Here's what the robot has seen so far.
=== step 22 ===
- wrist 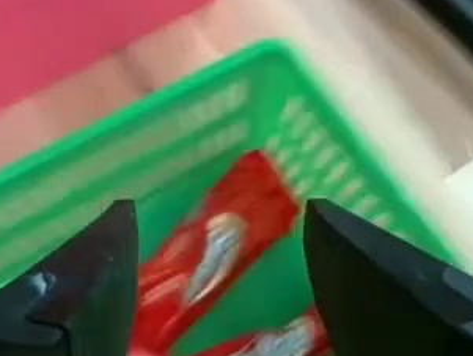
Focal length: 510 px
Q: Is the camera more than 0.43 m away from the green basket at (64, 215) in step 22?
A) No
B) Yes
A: A)
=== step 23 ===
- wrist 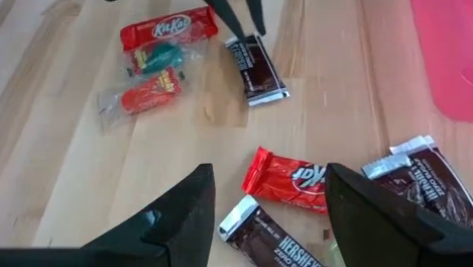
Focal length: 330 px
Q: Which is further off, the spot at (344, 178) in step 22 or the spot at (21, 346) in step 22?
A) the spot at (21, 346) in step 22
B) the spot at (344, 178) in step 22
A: B)
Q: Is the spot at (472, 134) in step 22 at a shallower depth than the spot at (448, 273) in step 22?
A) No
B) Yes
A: A)
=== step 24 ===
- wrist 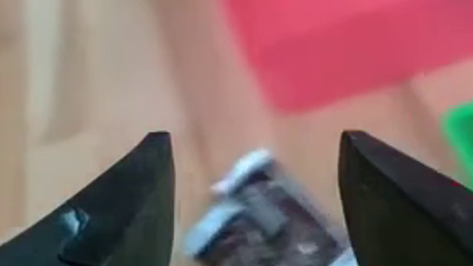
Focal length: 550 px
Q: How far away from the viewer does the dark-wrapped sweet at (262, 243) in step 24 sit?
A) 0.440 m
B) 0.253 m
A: B)
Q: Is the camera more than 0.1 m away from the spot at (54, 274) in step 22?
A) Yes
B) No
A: B)
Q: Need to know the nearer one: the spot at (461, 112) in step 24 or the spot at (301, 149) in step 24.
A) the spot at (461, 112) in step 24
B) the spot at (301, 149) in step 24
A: A)
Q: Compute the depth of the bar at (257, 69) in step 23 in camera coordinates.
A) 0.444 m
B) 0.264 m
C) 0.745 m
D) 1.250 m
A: B)
